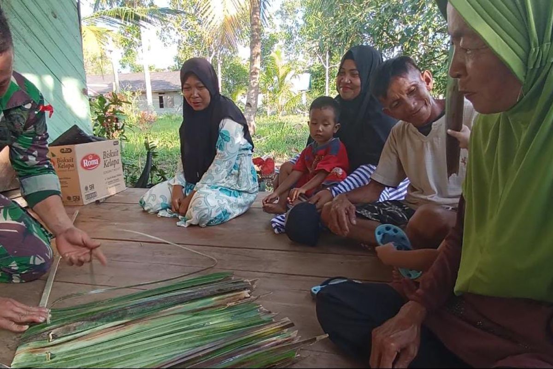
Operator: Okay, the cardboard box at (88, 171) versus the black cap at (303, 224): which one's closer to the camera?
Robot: black cap
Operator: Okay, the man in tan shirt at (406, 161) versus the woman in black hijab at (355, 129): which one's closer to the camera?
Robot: man in tan shirt
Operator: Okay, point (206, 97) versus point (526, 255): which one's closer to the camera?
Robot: point (526, 255)
